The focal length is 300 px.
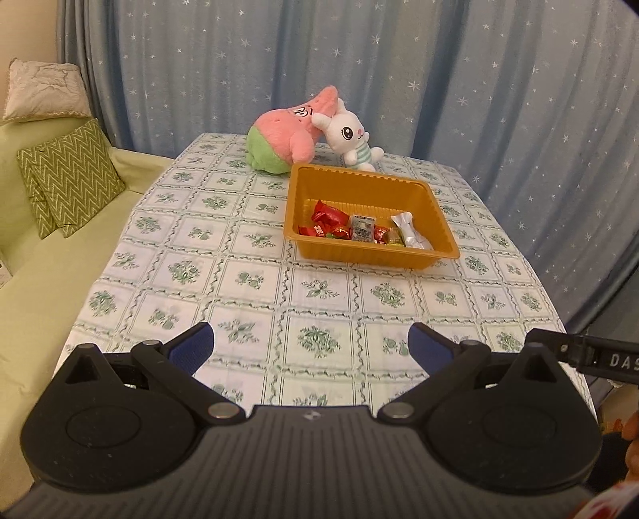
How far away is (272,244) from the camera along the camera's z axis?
0.481m

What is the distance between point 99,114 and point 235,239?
118.5 cm

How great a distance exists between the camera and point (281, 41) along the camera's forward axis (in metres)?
0.807

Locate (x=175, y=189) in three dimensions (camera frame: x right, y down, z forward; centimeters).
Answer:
(-28.0, -13.2, 56.1)

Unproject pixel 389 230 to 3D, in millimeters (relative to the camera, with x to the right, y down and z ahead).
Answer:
(140, -41, 529)

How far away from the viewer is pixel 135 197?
1.088m

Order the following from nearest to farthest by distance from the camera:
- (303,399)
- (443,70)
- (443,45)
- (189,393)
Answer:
(189,393)
(303,399)
(443,45)
(443,70)

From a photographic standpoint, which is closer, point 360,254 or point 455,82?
point 360,254

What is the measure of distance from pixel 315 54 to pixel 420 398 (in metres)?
0.944

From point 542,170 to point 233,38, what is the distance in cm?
113.0

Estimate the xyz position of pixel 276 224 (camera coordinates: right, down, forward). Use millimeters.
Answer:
(-62, -50, 518)

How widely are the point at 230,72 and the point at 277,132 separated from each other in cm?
50.3

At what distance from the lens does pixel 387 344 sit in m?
0.367

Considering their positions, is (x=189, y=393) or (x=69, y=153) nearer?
(x=189, y=393)

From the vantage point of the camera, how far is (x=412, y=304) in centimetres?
42.2

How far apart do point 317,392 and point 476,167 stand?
3.037 feet

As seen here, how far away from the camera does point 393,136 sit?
0.824 metres

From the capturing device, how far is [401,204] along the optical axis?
584mm

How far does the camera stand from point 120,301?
0.350 m

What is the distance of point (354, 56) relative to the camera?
75.9 cm

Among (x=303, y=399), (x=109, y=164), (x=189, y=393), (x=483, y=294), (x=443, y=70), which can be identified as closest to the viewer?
(x=189, y=393)

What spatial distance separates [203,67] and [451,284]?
1.026m

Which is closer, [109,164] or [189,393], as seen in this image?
[189,393]
